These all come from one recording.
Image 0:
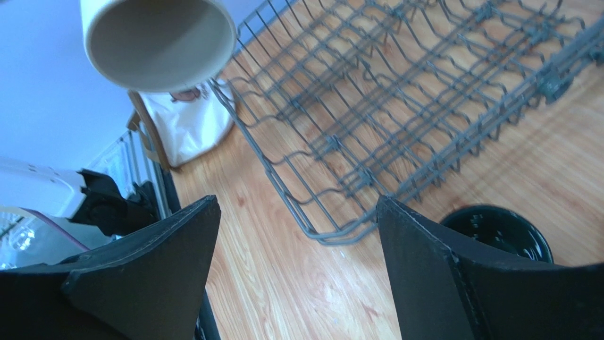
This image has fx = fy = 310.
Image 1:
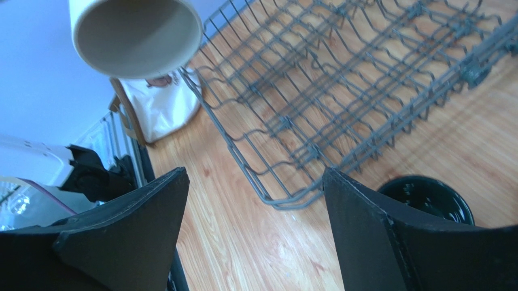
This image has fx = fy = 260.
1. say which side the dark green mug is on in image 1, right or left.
right
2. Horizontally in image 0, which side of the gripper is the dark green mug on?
right
